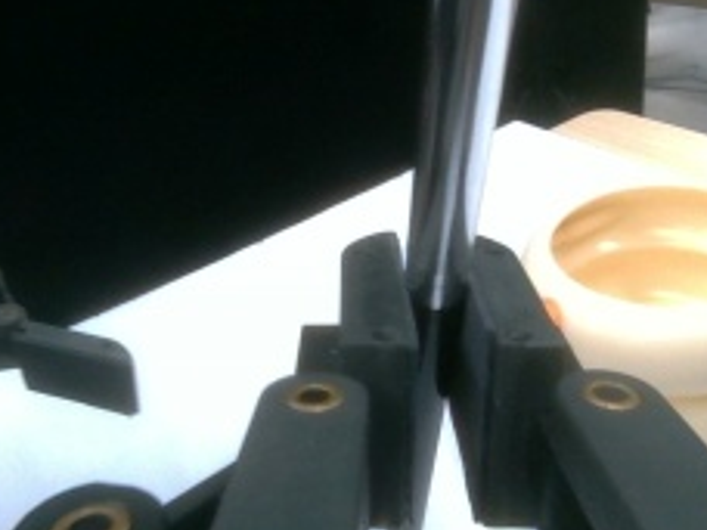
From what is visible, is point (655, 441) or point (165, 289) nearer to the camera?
point (655, 441)

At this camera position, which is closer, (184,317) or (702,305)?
(702,305)

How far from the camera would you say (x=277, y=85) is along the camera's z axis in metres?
0.911

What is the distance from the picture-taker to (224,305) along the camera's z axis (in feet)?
1.432

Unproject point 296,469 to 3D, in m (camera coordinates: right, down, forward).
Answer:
(-0.005, 0.018, 0.060)

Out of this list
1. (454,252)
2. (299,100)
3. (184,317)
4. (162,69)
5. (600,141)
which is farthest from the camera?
(299,100)

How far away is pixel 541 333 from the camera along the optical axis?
7.7 centimetres

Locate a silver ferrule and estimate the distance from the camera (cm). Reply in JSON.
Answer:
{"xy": [463, 103], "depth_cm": 7.1}

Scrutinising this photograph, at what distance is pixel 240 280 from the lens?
1.502 feet

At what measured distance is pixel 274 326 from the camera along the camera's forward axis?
0.407 metres

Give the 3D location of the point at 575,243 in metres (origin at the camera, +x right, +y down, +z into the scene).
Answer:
(0.089, -0.009, 0.271)

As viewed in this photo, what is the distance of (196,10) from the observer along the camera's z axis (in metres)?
0.822

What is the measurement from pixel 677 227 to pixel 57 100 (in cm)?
72.8

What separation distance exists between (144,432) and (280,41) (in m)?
0.657

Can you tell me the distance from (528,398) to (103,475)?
0.312 metres

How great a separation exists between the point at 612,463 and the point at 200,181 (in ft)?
2.926

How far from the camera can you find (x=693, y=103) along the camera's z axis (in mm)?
2037

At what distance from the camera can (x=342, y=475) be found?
59 millimetres
